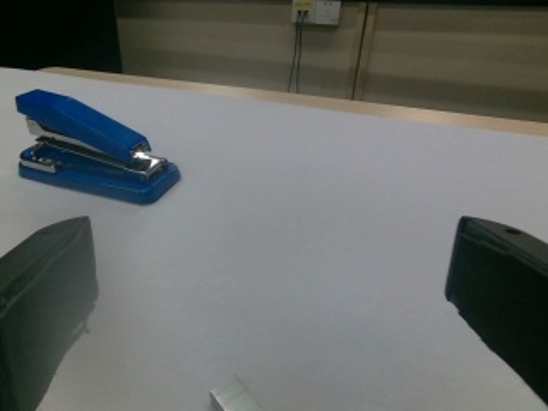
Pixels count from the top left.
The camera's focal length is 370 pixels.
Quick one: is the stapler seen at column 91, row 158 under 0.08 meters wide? yes
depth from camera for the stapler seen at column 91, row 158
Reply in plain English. In camera coordinates, the stapler seen at column 91, row 158 has a depth of 11.1 inches.
